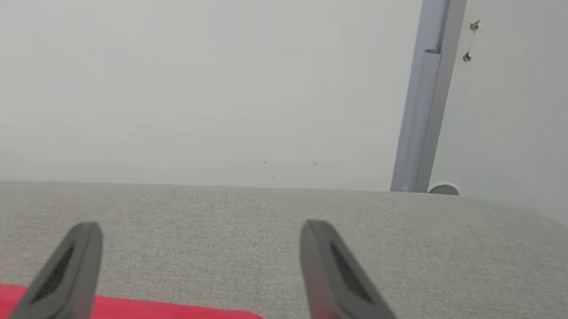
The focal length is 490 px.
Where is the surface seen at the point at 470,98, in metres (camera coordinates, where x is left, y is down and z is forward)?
(-0.227, -0.076, 0.664)

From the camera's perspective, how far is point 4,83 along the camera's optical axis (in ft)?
1.927

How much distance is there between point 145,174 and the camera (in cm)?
65.9

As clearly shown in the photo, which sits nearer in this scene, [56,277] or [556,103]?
[56,277]

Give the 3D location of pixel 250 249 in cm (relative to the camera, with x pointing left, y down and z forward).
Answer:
(2.6, 6.9, 37.9)

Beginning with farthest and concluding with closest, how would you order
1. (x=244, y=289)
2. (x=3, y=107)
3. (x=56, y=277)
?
(x=3, y=107) → (x=244, y=289) → (x=56, y=277)

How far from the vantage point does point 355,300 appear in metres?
0.088

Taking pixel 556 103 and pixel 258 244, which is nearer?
pixel 258 244

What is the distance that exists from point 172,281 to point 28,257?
0.376ft

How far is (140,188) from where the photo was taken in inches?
18.56

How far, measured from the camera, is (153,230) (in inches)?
15.46

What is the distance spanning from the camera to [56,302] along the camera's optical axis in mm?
76

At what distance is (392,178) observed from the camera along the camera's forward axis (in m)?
0.690

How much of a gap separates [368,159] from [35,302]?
0.618 metres

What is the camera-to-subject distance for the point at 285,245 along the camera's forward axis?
0.390 meters

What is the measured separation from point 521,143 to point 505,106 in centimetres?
5.9

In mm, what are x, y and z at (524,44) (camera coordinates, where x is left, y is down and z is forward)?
(-280, -137, 638)

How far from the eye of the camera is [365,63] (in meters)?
0.619

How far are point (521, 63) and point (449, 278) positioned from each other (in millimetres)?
378

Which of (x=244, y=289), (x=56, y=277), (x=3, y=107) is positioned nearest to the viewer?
(x=56, y=277)

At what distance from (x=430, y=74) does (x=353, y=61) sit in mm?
95

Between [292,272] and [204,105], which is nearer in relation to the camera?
[292,272]

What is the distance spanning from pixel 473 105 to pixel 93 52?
1.577ft
